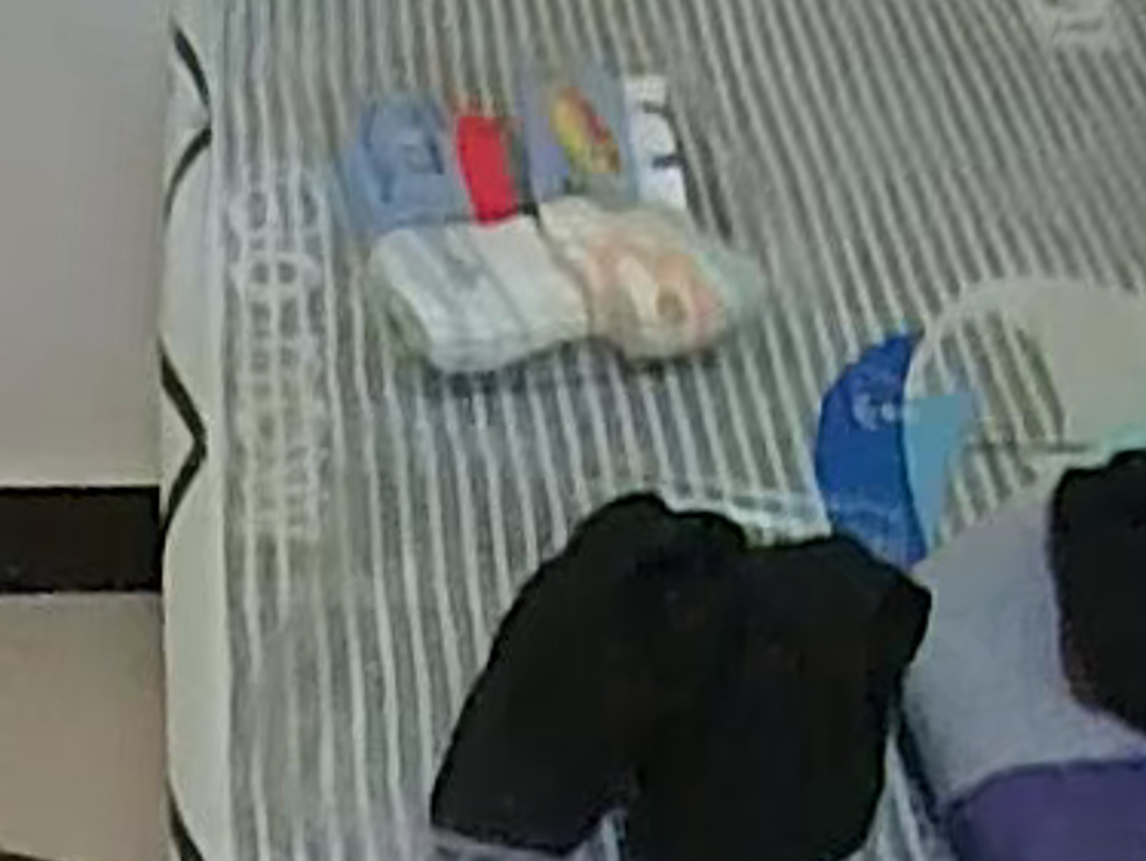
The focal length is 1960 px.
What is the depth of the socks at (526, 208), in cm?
58.0
